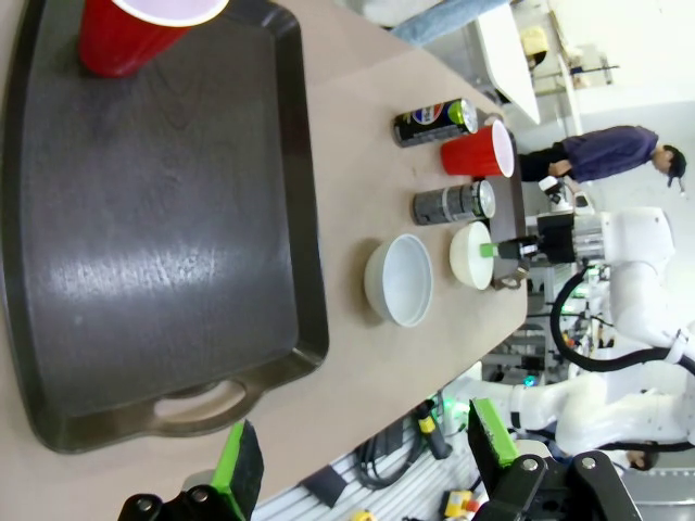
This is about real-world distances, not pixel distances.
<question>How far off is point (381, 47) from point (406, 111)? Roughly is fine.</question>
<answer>As the crow flies, point (406, 111) to point (381, 47) is 4 inches.</answer>
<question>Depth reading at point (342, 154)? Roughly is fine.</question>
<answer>The depth of point (342, 154) is 18 inches.</answer>
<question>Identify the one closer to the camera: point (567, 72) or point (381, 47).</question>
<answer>Of point (381, 47) and point (567, 72), the one nearer the lens is point (381, 47).</answer>
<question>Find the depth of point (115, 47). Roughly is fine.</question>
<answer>Along the camera's viewing axis, point (115, 47) is 8 inches out.</answer>
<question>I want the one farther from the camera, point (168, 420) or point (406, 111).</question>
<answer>Between point (168, 420) and point (406, 111), the greater distance from the camera belongs to point (406, 111).</answer>
